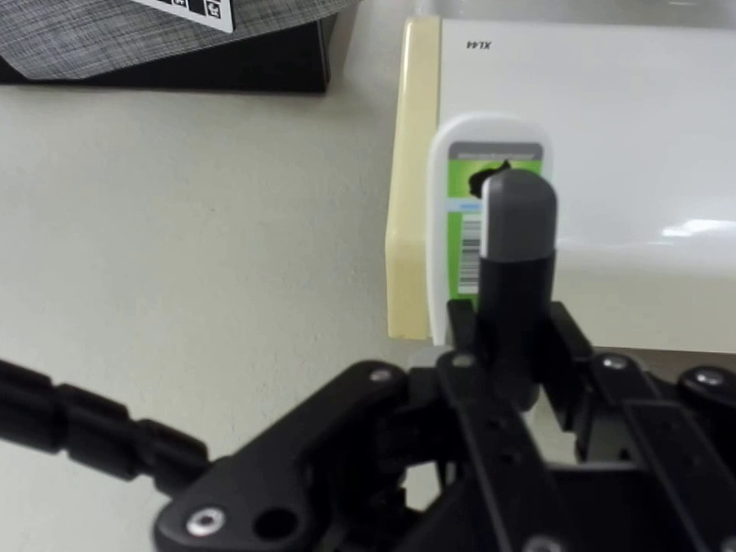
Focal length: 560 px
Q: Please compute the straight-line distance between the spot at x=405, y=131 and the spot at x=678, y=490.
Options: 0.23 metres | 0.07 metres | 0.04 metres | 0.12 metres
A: 0.23 metres
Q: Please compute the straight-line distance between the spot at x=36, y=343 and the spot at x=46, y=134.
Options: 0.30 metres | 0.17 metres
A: 0.30 metres
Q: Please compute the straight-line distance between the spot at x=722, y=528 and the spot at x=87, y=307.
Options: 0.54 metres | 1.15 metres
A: 0.54 metres
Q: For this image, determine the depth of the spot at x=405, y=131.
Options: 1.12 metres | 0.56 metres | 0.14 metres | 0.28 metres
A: 0.28 metres
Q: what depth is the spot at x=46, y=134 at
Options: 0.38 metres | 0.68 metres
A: 0.68 metres
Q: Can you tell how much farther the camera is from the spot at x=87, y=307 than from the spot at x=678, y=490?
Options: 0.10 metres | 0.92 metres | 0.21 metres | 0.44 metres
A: 0.44 metres
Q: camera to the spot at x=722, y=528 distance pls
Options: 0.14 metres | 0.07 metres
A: 0.07 metres
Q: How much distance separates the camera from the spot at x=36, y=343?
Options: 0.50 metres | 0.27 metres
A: 0.50 metres
